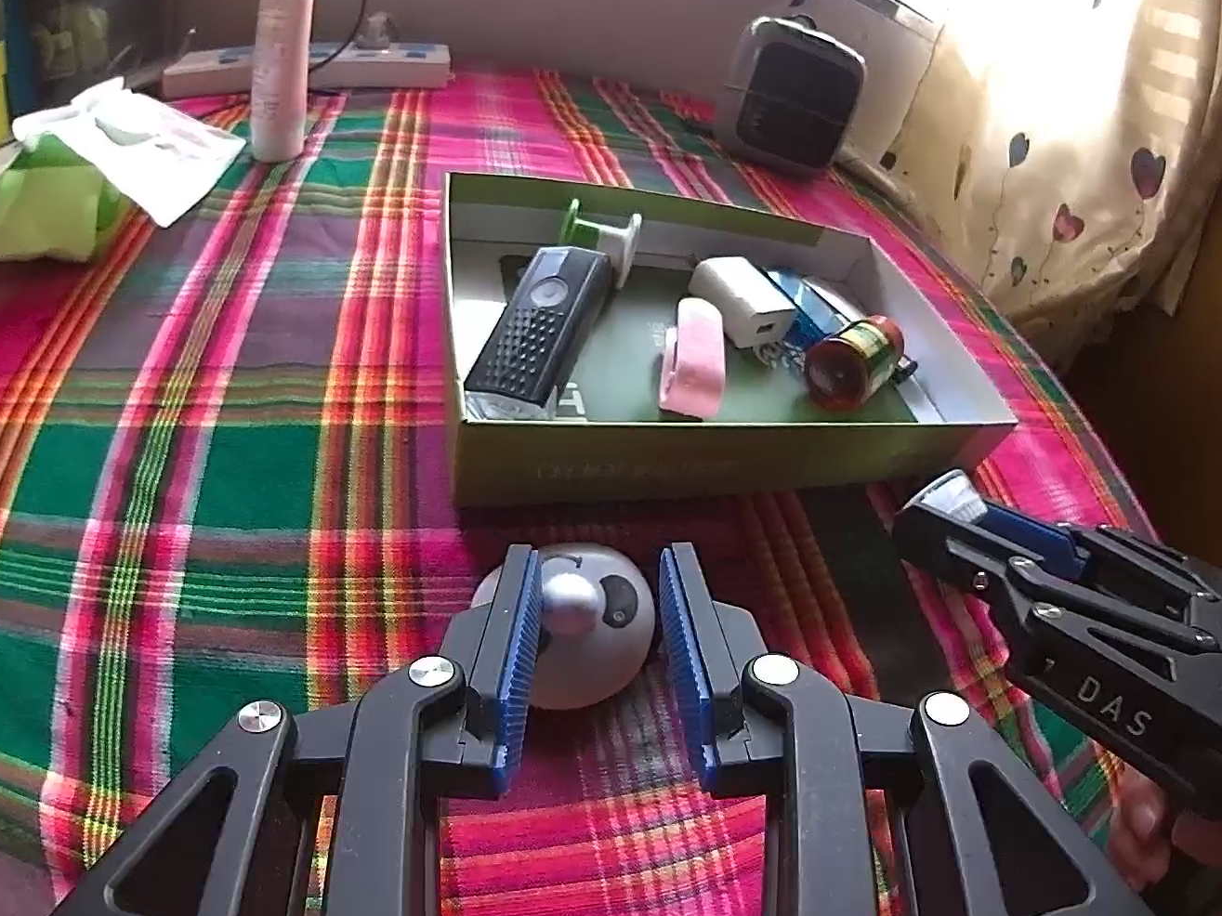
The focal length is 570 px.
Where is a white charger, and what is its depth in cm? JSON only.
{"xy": [755, 307], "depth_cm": 23.1}
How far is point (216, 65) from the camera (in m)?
0.326
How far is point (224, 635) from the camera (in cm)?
11.4
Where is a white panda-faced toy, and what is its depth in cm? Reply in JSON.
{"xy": [589, 618], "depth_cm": 11.1}
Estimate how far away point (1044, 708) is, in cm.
14.9
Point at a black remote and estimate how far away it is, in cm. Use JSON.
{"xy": [528, 358], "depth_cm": 16.4}
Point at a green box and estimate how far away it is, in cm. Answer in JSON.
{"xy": [610, 441], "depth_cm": 14.7}
